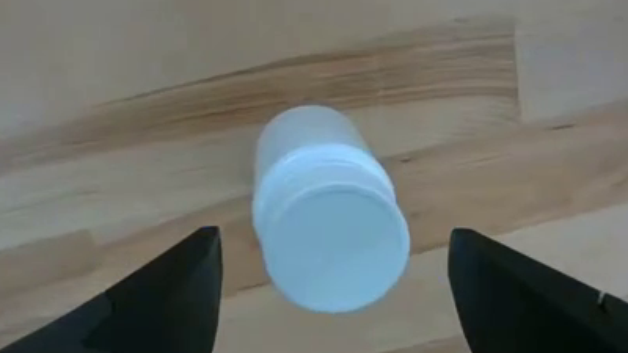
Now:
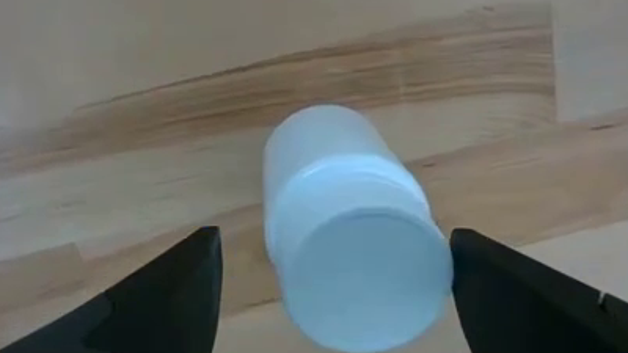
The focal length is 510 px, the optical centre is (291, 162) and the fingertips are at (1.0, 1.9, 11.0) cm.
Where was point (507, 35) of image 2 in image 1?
[476, 44]
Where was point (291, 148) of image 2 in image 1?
[276, 141]
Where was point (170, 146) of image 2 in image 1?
[174, 141]
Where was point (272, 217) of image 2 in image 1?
[259, 201]
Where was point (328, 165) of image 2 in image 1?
[306, 153]
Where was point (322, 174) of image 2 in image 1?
[301, 162]
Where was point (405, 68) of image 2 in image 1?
[384, 73]
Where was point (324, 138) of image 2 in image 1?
[306, 133]
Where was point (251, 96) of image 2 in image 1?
[246, 97]
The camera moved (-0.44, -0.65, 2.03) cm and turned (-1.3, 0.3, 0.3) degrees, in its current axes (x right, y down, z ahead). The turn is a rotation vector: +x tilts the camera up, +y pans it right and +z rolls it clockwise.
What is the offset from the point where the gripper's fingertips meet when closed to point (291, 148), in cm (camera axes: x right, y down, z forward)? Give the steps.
Same point in image 1: (276, 141)
Lens distortion: small
With the camera's turn undone = (276, 141) rotated by (1.3, -0.3, -0.3) degrees = (273, 129)
Parallax in y = 129 - 148 = -19 px
Pixels from centre = 129 - 162 = -33 px
Depth = (focal length * move down - pixels from centre * move ahead) / parallax = (510 * (-0.65) - (-33) * 2.03) / (-19) = (-331.5 - (-66.99)) / (-19) = -264.51 / (-19) = 13.9 cm
Right of the camera = (x - centre x) * depth / focal length = (291 - 291) * 13.9 / 510 = 0.0 cm
Down from the camera = (y - centre y) * depth / focal length = (148 - 162) * 13.9 / 510 = -0.4 cm
Offset = (right, down, depth) - fingertips = (0.0, -0.4, 13.9) - (1.0, 1.9, 11.0) = (-1.0, -2.3, 2.9) cm
Between the fingers? no
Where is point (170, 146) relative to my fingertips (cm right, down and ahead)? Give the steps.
Same point in image 1: (174, 141)
Lens distortion: small
With the camera's turn undone = (174, 141) rotated by (1.3, -0.3, -0.3) degrees = (171, 130)
Parallax in y = 130 - 146 = -16 px
Pixels from centre = 130 - 162 = -32 px
Depth = (focal length * move down - pixels from centre * move ahead) / parallax = (510 * (-0.65) - (-32) * 2.03) / (-16) = (-331.5 - (-64.96)) / (-16) = -266.54 / (-16) = 16.7 cm
Right of the camera = (x - centre x) * depth / focal length = (170 - 291) * 16.7 / 510 = -4.0 cm
Down from the camera = (y - centre y) * depth / focal length = (146 - 162) * 16.7 / 510 = -0.5 cm
Offset = (right, down, depth) - fingertips = (-4.0, -0.5, 16.7) - (1.0, 1.9, 11.0) = (-5.0, -2.4, 5.7) cm
Between the fingers? no
